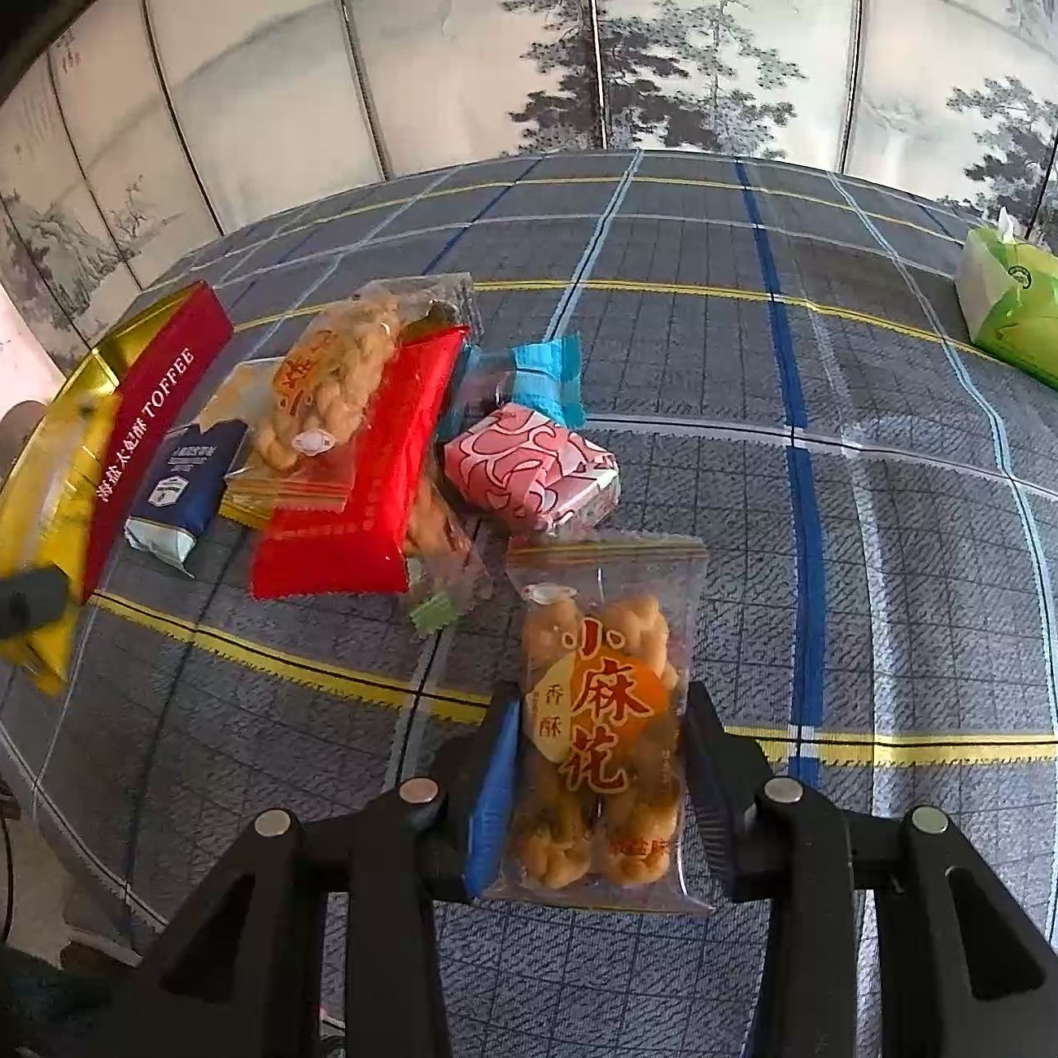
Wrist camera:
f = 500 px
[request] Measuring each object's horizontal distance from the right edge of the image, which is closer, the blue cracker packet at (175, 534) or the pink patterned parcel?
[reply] the pink patterned parcel
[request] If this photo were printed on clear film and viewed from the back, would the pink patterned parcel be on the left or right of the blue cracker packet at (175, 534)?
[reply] left
